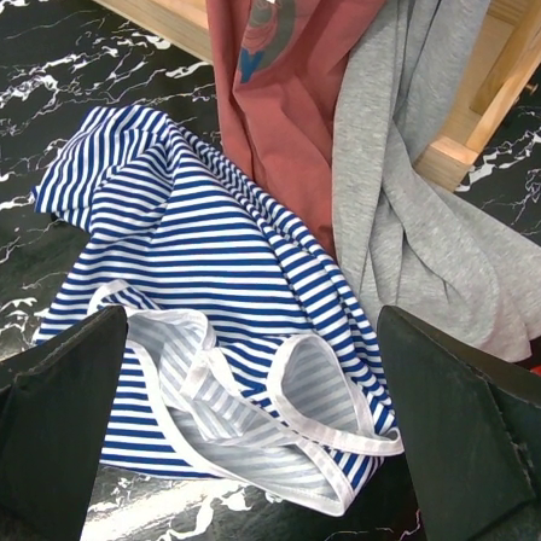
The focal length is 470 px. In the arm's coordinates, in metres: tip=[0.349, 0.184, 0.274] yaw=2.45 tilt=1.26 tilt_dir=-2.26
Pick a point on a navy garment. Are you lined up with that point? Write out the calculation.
Navy garment: pixel (252, 383)
Spot straight below the gripper: (261, 388)
Gap right in the picture: about -0.006 m
Gap up in the picture: about 0.004 m
Picture right, in the arm's axes = (cos(yaw), sin(yaw)) = (cos(2.45), sin(2.45)) = (-0.770, 0.638)
Picture up, in the arm's axes = (-sin(yaw), cos(yaw)) = (-0.638, -0.770)
Move = gap right * picture right + gap up * picture up = -0.006 * (-0.770, 0.638) + 0.004 * (-0.638, -0.770) = (0.002, -0.007) m
Goal = tip + move = (0.349, 0.184) + (0.002, -0.007) = (0.351, 0.177) m
Distance to move = sqrt(0.002^2 + (-0.007)^2) = 0.007 m
Lined up (within 0.02 m)? 0.007 < 0.02, so yes
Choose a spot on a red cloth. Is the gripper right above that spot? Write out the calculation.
Red cloth: pixel (288, 21)
Spot straight below the gripper: (261, 388)
Gap right in the picture: about 0.024 m
Gap up in the picture: about 0.236 m
Picture right, in the arm's axes = (cos(yaw), sin(yaw)) = (cos(2.45), sin(2.45)) = (-0.770, 0.638)
Picture up, in the arm's axes = (-sin(yaw), cos(yaw)) = (-0.638, -0.770)
Move = gap right * picture right + gap up * picture up = 0.024 * (-0.770, 0.638) + 0.236 * (-0.638, -0.770) = (-0.169, -0.166) m
Goal = tip + move = (0.349, 0.184) + (-0.169, -0.166) = (0.180, 0.018) m
Distance to move = sqrt((-0.169)^2 + (-0.166)^2) = 0.237 m
Lined up (within 0.02 m)? 0.237 >= 0.02, so no
